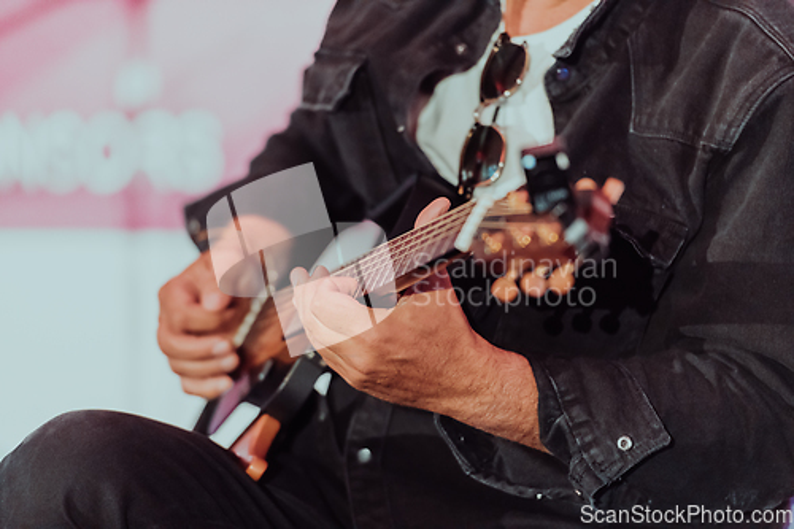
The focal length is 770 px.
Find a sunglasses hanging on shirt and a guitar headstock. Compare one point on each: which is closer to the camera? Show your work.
Sunglasses hanging on shirt: pixel (489, 135), depth ≈ 66.4 cm
Guitar headstock: pixel (545, 227), depth ≈ 56.9 cm
Depths: 56.9 < 66.4
Closer: guitar headstock
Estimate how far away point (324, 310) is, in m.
0.51
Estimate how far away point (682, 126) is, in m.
0.60
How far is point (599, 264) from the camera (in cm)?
63.0
